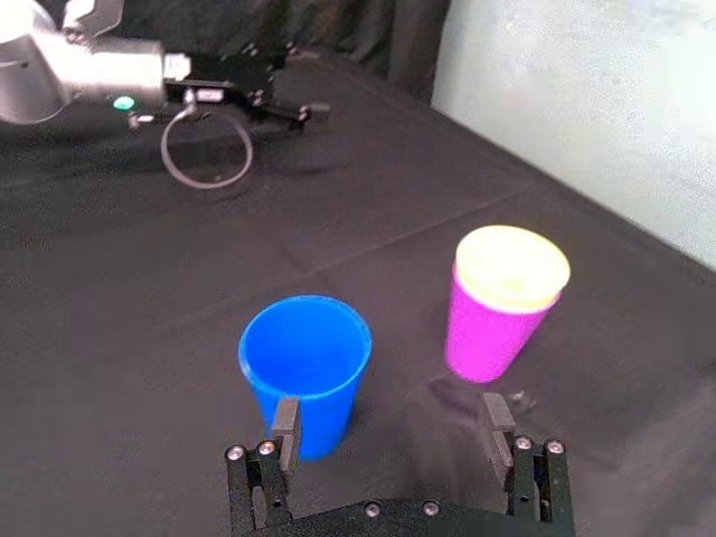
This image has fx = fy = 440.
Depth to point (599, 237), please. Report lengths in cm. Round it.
45
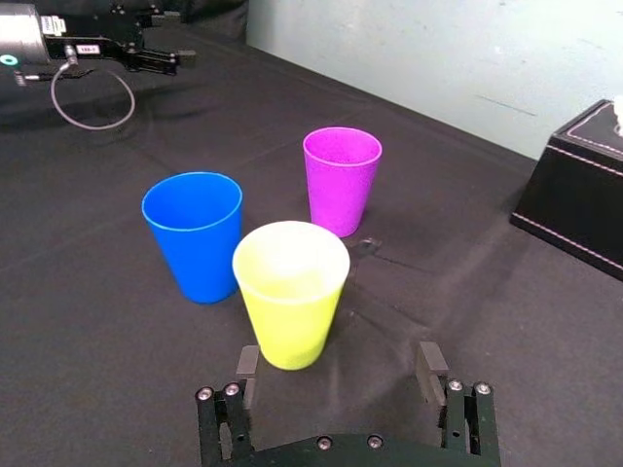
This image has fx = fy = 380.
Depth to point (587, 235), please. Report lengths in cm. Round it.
33
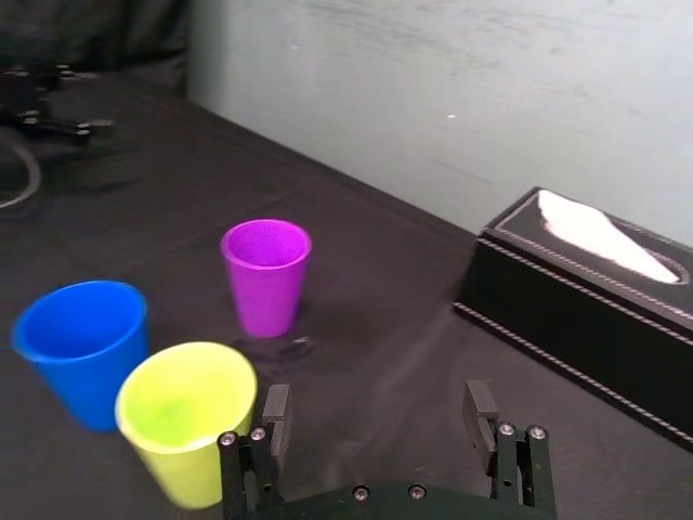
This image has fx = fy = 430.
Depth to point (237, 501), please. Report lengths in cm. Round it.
14
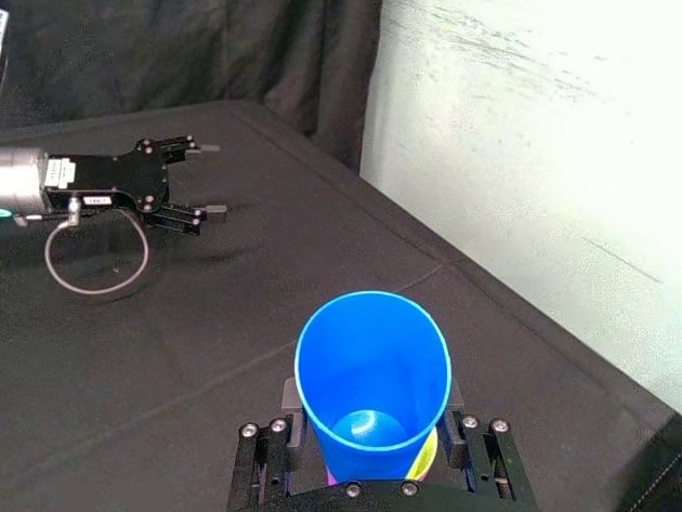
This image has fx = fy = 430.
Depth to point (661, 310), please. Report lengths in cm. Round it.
60
